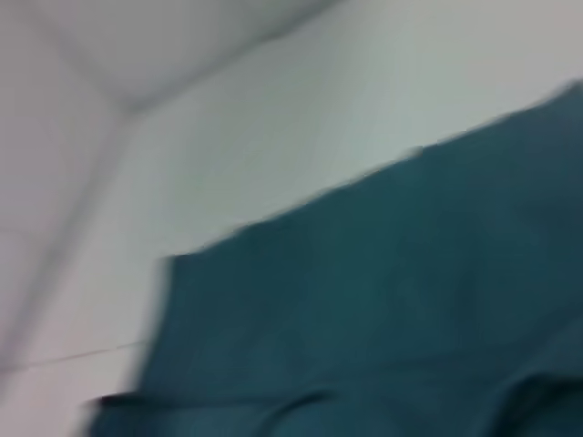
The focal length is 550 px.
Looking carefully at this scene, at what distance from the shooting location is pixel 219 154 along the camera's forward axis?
813 mm

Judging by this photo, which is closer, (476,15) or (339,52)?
(476,15)

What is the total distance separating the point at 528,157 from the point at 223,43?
2.352 ft

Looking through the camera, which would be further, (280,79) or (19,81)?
(19,81)

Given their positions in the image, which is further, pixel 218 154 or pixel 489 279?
pixel 218 154

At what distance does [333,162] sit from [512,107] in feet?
0.64

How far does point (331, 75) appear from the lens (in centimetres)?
74.3

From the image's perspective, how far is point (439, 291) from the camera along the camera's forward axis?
413 millimetres

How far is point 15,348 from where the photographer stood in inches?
33.63

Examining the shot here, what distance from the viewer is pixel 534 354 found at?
0.34 m

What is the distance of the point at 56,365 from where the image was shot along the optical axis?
2.415 feet

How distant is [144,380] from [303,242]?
0.737 ft

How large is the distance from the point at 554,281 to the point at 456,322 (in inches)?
2.71

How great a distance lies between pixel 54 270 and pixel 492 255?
0.78 metres

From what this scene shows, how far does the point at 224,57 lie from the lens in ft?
3.44

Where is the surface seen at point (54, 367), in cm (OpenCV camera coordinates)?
(-32.1, 19.4, 73.6)

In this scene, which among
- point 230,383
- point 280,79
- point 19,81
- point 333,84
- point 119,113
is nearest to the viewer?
point 230,383

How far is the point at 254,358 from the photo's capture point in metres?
0.50

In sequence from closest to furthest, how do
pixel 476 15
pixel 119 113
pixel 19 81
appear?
pixel 476 15 < pixel 19 81 < pixel 119 113

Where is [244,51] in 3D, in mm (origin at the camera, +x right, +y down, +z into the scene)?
(-96, -311, 1015)

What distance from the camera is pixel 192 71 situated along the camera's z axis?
3.582 feet

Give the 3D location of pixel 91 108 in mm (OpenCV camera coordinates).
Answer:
(-423, -232, 1147)

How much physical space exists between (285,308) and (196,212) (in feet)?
0.93
